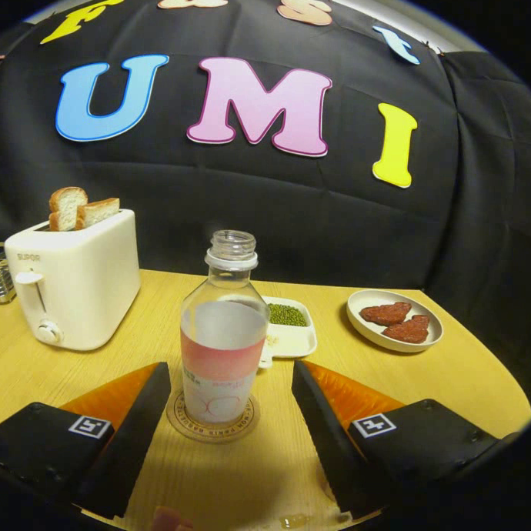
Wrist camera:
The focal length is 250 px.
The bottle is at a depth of 13.3 centimetres.
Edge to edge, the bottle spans 5.0 centimetres.
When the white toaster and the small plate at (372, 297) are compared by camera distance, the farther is the small plate.
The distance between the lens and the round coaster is 18.0 centimetres.
